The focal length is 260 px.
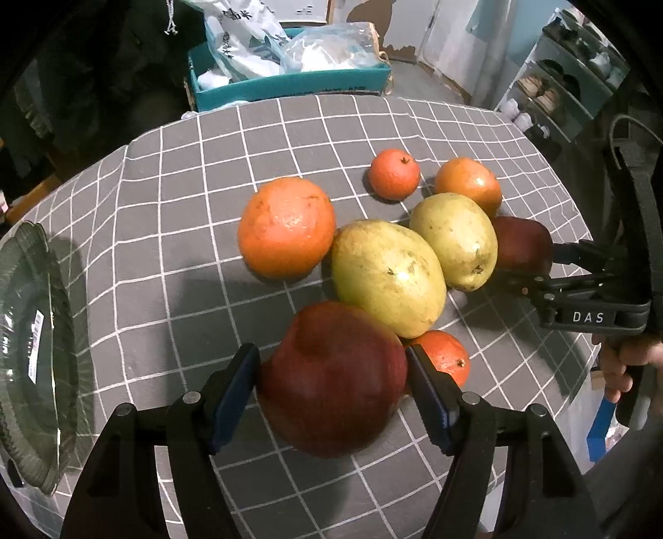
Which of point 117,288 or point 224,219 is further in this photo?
point 224,219

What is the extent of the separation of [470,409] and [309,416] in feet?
0.189

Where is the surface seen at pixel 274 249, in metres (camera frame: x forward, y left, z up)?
(0.128, 0.028, 0.015)

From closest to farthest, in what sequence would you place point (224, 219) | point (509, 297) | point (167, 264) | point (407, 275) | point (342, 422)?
point (342, 422) < point (407, 275) < point (167, 264) < point (224, 219) < point (509, 297)

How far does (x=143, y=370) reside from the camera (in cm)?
11.7

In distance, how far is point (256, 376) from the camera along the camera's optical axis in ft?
0.329

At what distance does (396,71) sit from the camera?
109.1 cm

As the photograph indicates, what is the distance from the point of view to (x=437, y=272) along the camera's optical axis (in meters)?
0.135

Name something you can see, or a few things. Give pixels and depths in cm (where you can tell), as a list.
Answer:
- teal box (289,83): 30.5 cm
- dark glass plate (32,339)
- large orange (286,226): 12.5 cm
- grey checked tablecloth (174,231): 15.9 cm

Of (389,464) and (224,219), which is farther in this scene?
(224,219)

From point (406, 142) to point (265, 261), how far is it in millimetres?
214

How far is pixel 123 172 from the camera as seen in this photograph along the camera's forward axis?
155mm

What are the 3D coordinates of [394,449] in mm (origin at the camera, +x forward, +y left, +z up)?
(133, -41, -109)

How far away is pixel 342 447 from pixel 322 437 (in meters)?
0.011

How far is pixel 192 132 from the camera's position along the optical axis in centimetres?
18.7

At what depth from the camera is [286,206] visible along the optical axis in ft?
0.409

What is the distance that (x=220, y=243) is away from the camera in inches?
6.59
